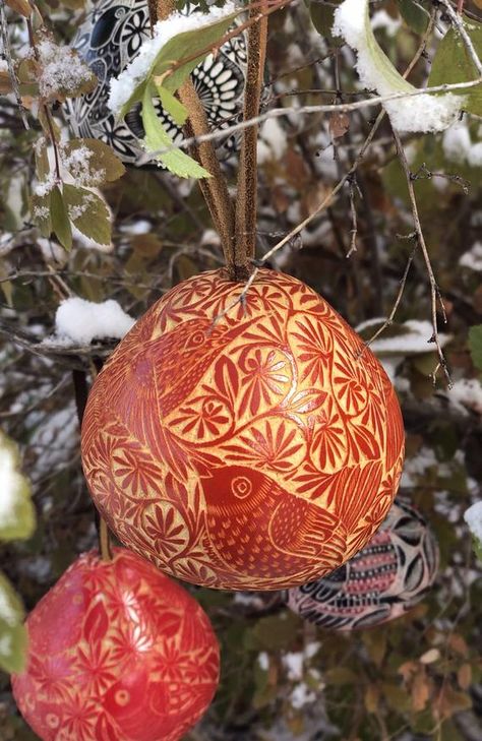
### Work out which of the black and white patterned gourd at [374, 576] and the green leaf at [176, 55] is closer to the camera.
green leaf

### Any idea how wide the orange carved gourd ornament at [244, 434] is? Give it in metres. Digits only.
0.090

